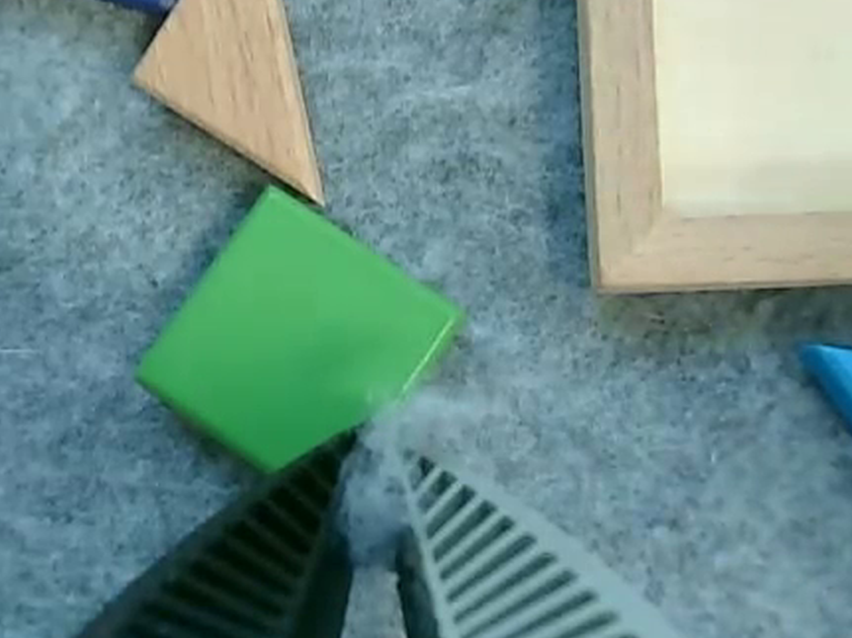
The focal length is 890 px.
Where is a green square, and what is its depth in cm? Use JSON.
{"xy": [297, 330], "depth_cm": 12.9}
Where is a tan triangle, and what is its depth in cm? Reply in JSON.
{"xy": [238, 50], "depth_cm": 13.4}
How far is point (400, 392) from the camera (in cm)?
12.8
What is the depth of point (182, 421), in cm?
13.9
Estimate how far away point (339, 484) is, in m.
0.11
